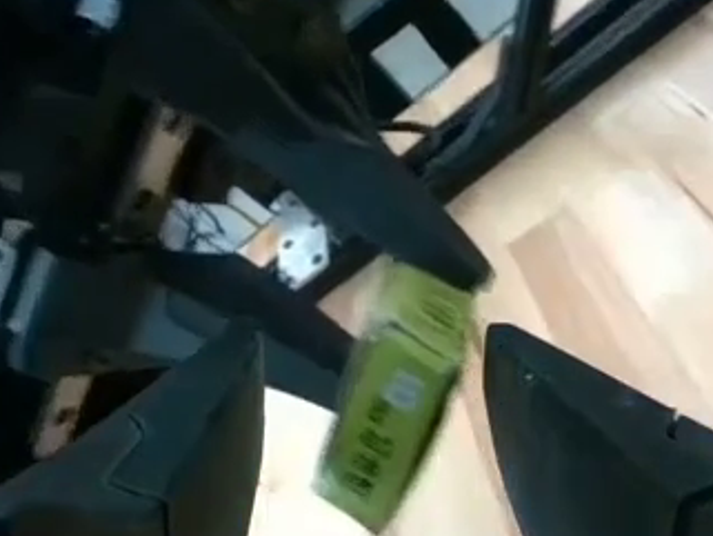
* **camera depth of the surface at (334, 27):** 161 mm
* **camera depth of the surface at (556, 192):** 443 mm
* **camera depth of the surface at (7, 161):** 147 mm
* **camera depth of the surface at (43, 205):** 152 mm
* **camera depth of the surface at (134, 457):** 66 mm
